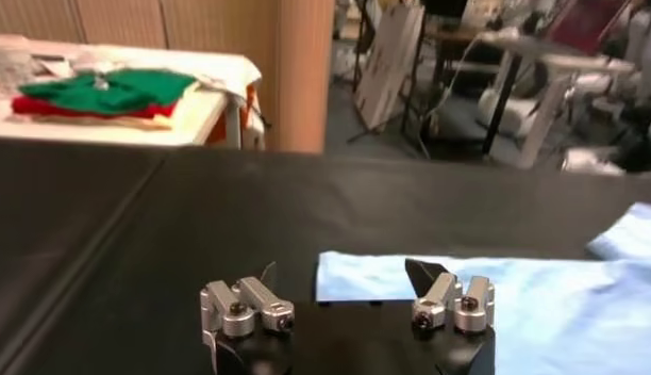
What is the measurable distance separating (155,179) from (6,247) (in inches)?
5.45

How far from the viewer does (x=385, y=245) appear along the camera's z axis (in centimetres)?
33.3

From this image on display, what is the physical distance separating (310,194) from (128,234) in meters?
0.18

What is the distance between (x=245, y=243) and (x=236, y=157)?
0.505 feet

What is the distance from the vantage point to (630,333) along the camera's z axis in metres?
0.27

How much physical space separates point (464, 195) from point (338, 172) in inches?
5.97

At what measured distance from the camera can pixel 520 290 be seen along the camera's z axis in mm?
293

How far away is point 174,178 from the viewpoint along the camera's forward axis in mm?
399

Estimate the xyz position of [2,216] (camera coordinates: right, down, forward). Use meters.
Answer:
(-0.305, 0.028, 0.331)

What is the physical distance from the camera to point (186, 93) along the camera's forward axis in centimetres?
60.6

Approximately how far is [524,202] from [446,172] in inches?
3.84

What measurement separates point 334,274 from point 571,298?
20.1cm

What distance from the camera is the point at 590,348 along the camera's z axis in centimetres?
25.3

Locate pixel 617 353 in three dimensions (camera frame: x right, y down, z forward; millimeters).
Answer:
(215, 121, 252)

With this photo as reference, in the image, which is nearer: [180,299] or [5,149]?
[180,299]

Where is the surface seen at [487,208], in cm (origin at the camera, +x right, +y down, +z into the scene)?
(18.3, 2.3, 39.1)

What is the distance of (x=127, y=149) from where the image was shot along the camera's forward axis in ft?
1.45

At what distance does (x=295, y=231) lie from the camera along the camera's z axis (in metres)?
0.34

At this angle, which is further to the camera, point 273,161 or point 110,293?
point 273,161

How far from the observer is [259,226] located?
343mm

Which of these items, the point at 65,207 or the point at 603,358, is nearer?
the point at 603,358
